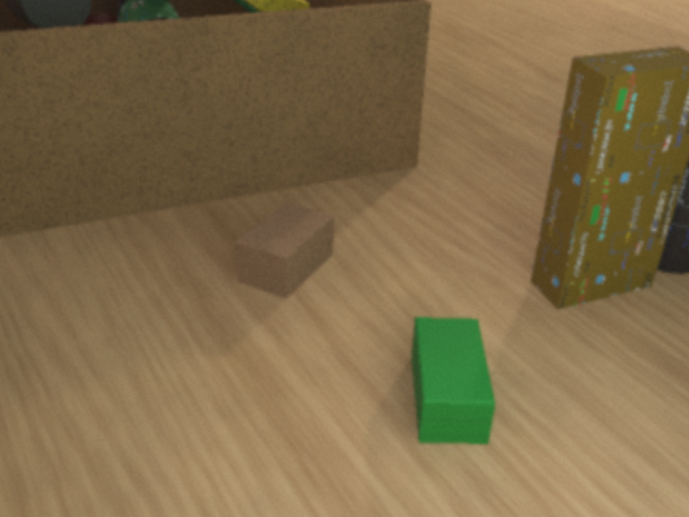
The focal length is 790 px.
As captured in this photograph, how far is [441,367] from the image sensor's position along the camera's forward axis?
1.650 feet

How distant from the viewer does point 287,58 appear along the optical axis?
693 mm

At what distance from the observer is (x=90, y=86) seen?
0.643 meters

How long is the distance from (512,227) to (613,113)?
20.6 centimetres

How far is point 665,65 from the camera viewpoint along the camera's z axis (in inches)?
20.84

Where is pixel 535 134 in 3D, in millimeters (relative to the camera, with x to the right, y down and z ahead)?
(218, -142, 889)

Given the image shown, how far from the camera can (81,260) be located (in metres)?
0.657

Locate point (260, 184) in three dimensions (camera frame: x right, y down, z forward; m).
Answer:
(-0.079, -0.070, 0.752)

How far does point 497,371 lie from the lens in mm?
556

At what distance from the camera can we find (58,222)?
0.695 metres

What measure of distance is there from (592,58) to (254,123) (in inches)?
12.20

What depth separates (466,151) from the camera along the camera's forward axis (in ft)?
2.776

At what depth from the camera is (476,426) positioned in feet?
1.604

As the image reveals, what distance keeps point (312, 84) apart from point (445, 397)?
35.0 centimetres

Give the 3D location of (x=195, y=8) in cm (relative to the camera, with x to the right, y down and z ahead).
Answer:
(-17.4, -29.4, 93.2)
